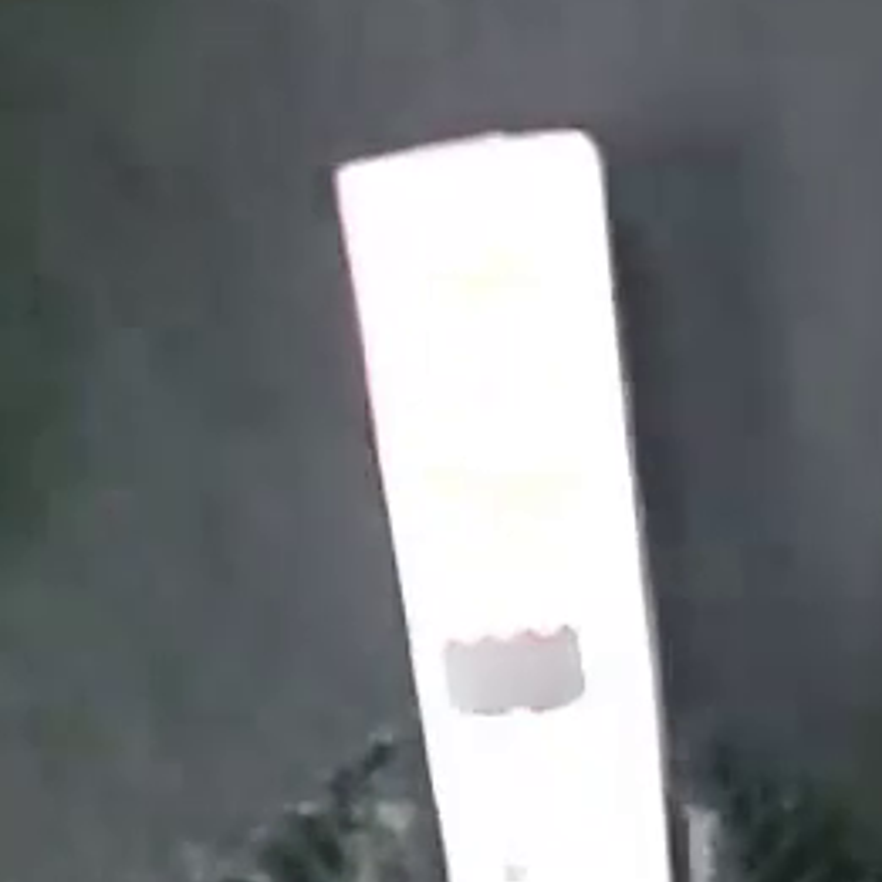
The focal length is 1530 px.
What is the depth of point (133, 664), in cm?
13.9
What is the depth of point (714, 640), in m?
0.138
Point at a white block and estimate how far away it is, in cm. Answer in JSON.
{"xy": [474, 241], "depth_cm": 11.5}
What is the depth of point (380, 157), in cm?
12.5
